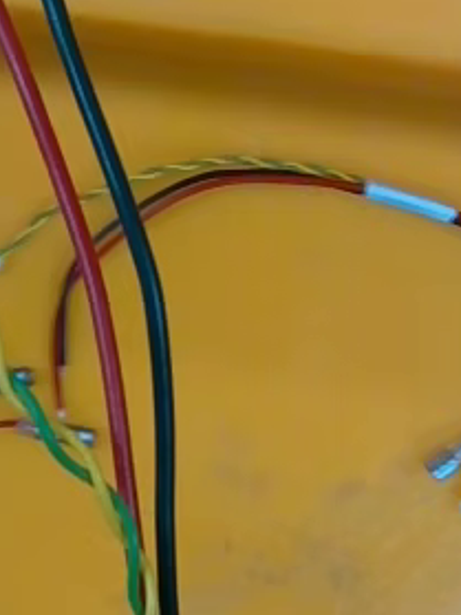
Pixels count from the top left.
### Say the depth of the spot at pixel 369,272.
The camera is 23 cm from the spot at pixel 369,272.

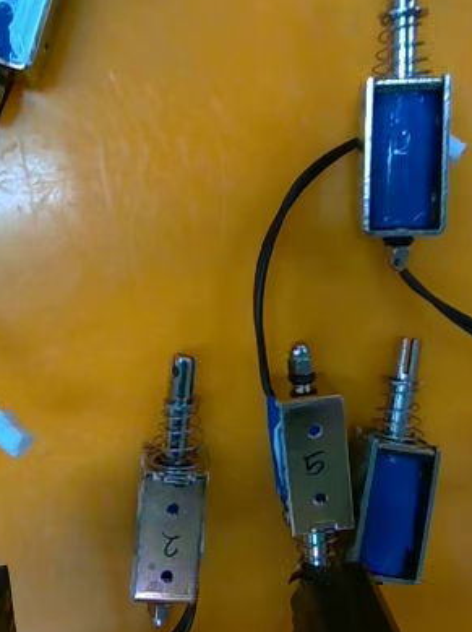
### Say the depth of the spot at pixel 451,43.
The camera is 14 cm from the spot at pixel 451,43.

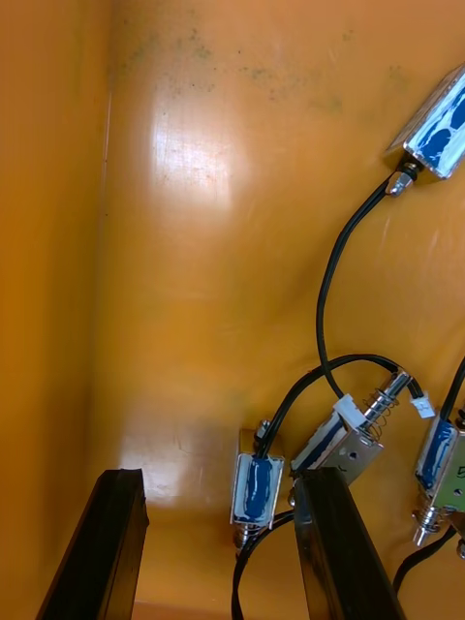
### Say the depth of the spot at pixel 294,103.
The camera is 11 cm from the spot at pixel 294,103.

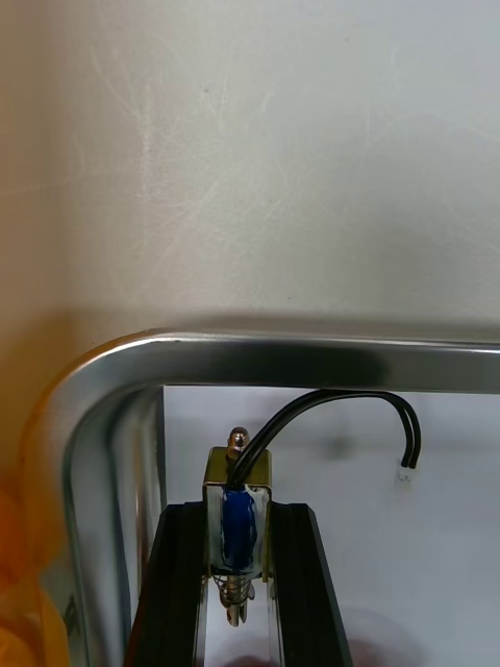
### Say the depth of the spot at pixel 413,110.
The camera is 10 cm from the spot at pixel 413,110.

